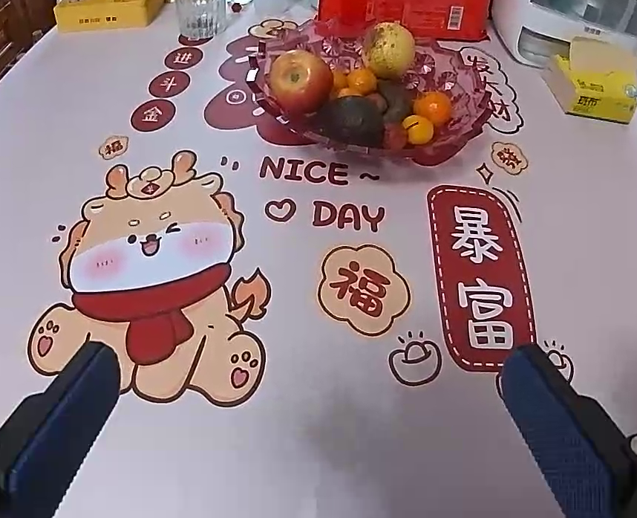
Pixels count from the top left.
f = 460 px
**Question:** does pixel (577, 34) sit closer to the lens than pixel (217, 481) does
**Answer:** Nope.

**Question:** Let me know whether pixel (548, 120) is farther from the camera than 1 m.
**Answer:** Nope.

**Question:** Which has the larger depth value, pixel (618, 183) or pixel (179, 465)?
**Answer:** pixel (618, 183)

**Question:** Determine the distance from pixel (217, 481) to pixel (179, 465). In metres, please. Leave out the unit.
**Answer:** 0.030

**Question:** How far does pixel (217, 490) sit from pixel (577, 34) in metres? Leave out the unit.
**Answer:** 0.747

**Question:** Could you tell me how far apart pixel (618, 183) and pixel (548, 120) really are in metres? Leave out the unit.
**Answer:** 0.137

